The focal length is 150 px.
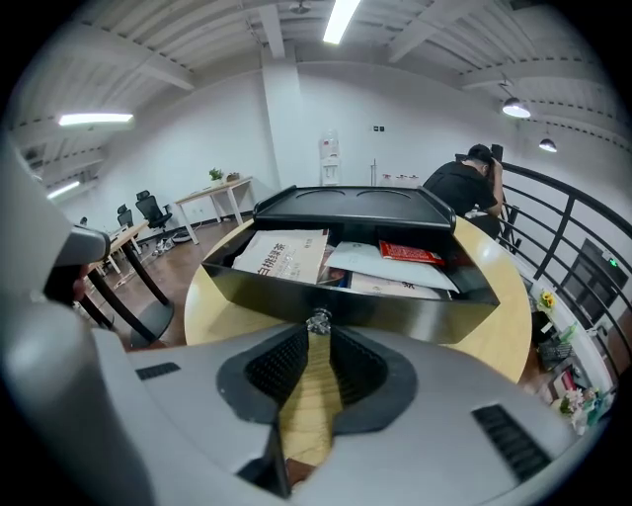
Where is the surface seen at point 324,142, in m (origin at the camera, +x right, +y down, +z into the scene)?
(0.114, -1.691, 2.046)

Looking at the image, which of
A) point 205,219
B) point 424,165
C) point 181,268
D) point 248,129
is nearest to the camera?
point 181,268

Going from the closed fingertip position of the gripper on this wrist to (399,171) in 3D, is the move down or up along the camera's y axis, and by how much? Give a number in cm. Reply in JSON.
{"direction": "up", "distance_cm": 156.9}

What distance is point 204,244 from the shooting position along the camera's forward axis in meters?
1.958

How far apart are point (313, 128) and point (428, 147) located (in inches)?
87.71

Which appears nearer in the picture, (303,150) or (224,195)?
(303,150)

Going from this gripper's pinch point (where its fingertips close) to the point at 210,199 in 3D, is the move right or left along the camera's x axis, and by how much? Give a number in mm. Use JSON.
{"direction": "left", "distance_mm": 2097}

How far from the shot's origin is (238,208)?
2.674 meters

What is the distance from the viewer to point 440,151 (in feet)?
7.121

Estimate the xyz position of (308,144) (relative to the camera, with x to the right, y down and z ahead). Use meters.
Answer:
(-0.143, -1.769, 2.191)

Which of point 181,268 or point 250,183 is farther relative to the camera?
point 250,183

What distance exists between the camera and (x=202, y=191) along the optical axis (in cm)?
165.4

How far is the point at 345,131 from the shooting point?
2.109 meters

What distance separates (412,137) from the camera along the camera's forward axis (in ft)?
6.916

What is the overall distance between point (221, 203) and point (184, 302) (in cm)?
220.5

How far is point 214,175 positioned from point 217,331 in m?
2.701

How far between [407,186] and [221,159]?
11.329ft

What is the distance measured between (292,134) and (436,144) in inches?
109.52

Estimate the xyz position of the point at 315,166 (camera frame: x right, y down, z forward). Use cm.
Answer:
(-2.9, -146.1, 239.7)

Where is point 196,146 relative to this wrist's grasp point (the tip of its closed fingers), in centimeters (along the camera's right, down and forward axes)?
(-221.4, -195.6, 184.5)

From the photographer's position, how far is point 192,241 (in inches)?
83.37

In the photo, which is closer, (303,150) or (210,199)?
(303,150)

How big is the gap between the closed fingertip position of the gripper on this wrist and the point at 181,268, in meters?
2.203

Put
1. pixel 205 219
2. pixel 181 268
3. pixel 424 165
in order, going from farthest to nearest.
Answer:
pixel 205 219 → pixel 424 165 → pixel 181 268

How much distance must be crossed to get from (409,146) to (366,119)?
95.4 cm

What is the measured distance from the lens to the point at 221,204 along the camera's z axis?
8.528 feet

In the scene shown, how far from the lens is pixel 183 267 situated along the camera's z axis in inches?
59.18
